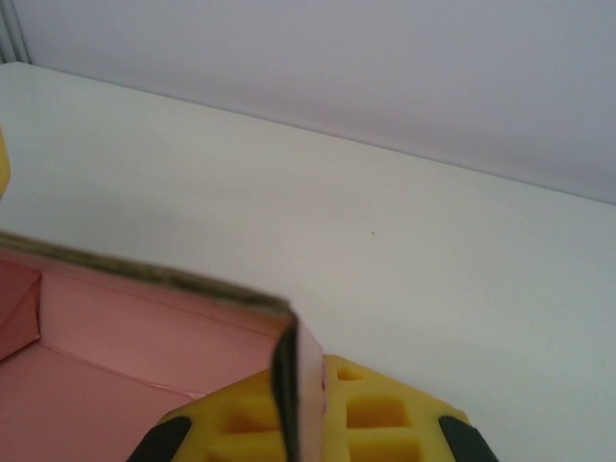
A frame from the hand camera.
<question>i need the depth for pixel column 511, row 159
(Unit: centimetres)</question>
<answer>42.5</answer>
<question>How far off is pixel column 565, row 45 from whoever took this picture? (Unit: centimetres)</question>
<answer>35.4</answer>
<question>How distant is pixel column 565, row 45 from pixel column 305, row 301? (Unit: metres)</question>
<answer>0.354</answer>
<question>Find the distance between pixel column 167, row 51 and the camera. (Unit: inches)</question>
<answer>20.4</answer>
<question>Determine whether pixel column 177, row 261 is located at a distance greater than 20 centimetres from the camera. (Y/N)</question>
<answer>Y</answer>
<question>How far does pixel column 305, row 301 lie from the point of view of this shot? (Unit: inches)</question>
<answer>8.8</answer>
